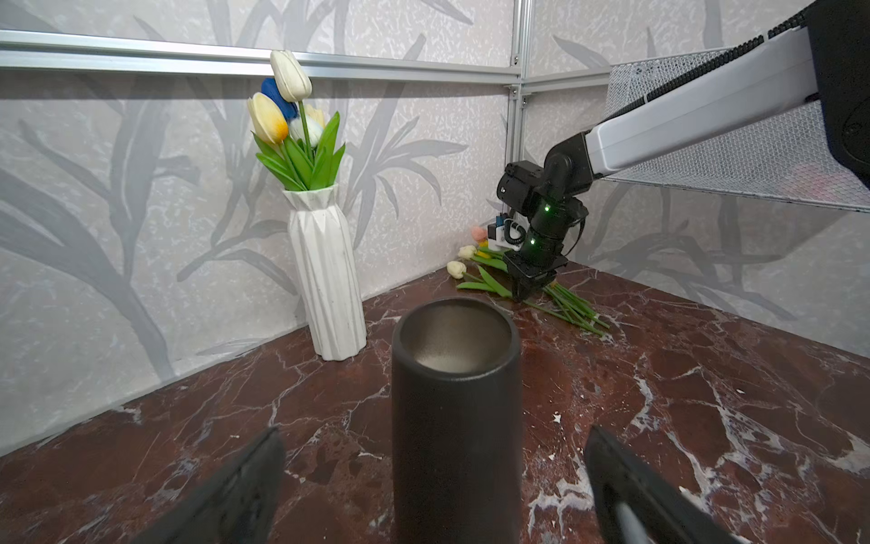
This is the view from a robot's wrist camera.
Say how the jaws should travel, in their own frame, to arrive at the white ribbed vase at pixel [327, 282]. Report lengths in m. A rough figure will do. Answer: left 0.14; down 0.11; forward 0.30
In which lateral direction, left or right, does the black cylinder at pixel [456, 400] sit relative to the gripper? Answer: right
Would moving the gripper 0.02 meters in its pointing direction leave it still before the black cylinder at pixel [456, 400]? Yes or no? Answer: yes
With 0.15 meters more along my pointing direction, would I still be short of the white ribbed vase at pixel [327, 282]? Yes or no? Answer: yes
